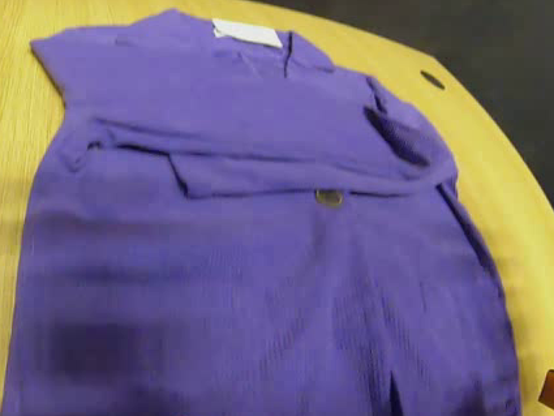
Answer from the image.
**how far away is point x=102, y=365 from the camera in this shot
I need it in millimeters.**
Roughly 187 mm.

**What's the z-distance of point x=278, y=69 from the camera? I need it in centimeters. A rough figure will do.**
Roughly 48 cm.

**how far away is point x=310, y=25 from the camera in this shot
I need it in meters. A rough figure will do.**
Roughly 0.69 m.

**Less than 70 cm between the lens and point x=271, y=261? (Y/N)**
Y.

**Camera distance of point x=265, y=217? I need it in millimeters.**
Roughly 301 mm.

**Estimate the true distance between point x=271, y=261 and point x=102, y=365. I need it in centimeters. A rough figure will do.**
Roughly 13 cm.

